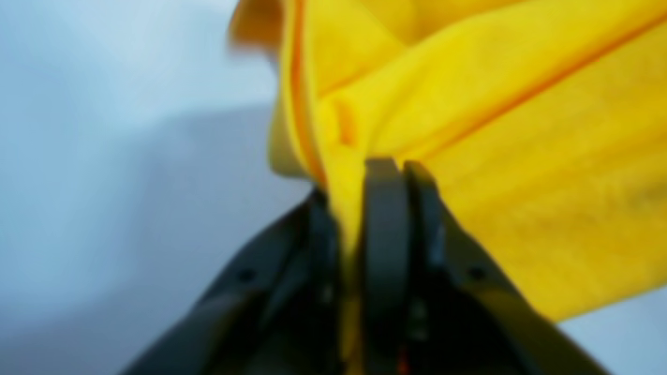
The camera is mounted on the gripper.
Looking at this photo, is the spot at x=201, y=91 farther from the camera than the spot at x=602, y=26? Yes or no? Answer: yes
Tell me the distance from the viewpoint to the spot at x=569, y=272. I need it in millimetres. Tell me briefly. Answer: Around 168 millimetres.
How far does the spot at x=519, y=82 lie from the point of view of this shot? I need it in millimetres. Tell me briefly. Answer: Roughly 170 millimetres from the viewpoint.
